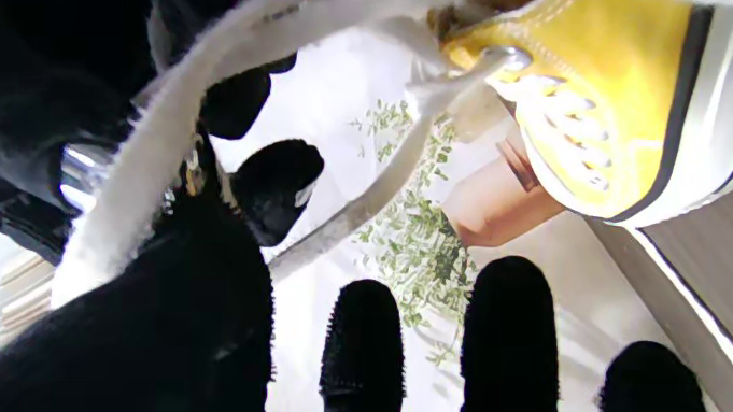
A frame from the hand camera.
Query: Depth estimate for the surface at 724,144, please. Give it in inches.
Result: Looks like 5.8 inches.
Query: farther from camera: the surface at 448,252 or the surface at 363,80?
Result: The more distant is the surface at 363,80.
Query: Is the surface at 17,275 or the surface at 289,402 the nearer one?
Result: Going with the surface at 289,402.
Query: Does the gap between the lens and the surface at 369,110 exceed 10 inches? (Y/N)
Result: Y.
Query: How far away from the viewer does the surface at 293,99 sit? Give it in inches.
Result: Depth: 27.0 inches.
